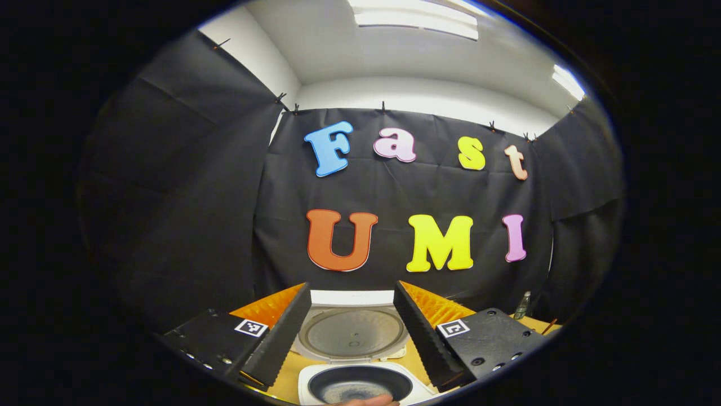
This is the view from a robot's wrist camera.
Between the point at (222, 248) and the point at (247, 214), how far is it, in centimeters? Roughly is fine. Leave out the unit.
22
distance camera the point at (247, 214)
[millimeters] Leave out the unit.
695
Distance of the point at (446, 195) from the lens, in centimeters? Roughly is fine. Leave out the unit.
81
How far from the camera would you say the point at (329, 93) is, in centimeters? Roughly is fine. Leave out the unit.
142
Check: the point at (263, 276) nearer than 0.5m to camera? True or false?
false
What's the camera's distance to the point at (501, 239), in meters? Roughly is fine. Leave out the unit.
0.71
